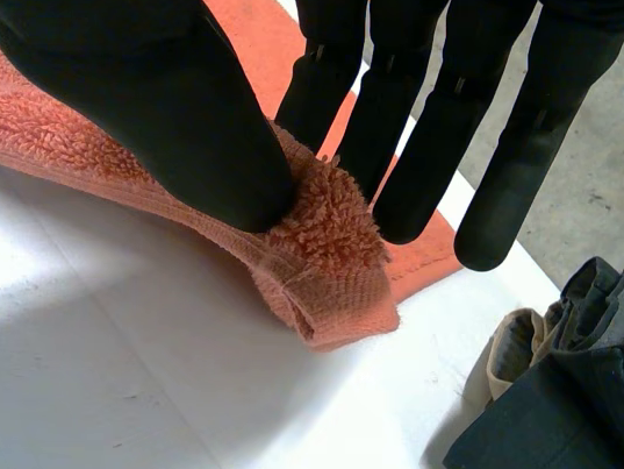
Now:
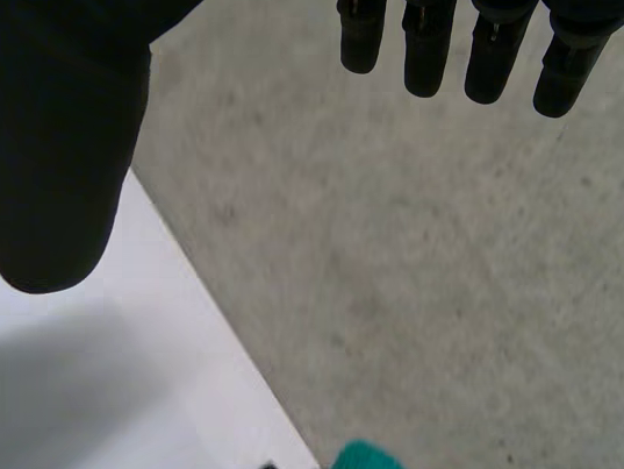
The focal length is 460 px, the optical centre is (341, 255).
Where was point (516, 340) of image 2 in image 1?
out of view
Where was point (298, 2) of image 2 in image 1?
out of view
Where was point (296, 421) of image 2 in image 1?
[557, 282]
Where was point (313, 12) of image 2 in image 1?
out of view
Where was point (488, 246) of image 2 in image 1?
out of view
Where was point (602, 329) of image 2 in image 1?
out of view
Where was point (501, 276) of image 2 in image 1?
out of view
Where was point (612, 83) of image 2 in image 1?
out of view
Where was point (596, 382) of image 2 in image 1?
out of view
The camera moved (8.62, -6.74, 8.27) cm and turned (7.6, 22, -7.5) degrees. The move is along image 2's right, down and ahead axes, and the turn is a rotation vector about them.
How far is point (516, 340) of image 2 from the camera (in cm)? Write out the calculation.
In image 1: out of view, so can't triangulate
Depth ≈ 53.6 cm
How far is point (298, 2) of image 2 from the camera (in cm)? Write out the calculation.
In image 1: out of view, so can't triangulate
Depth ≈ 52.3 cm
